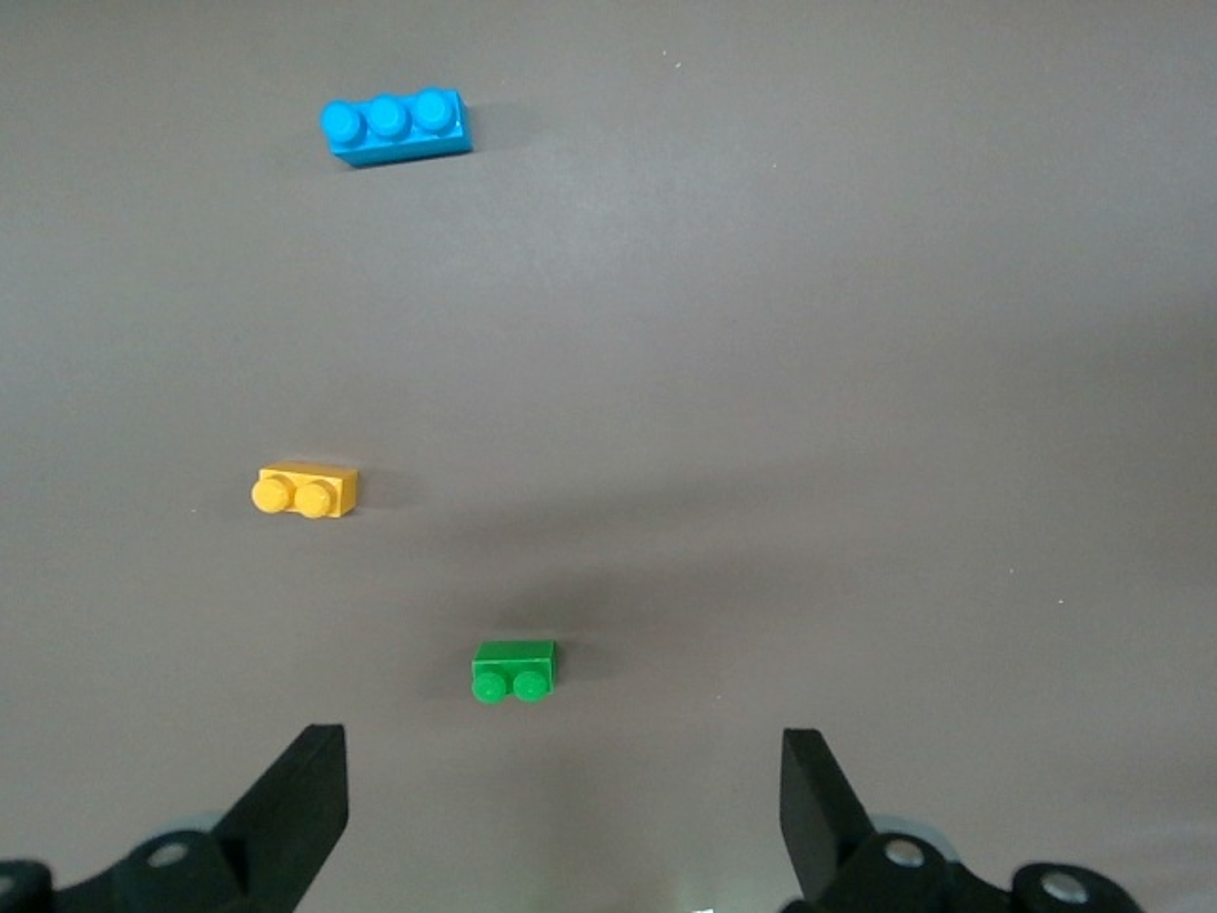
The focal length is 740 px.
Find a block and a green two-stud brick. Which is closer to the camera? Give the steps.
Block: at (390, 128), depth ≈ 50.5 cm
Green two-stud brick: at (508, 666), depth ≈ 58.7 cm
Comparison: 50.5 < 58.7
Answer: block
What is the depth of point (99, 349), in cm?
57.3
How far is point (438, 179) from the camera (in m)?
0.554
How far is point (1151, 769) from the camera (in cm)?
64.7
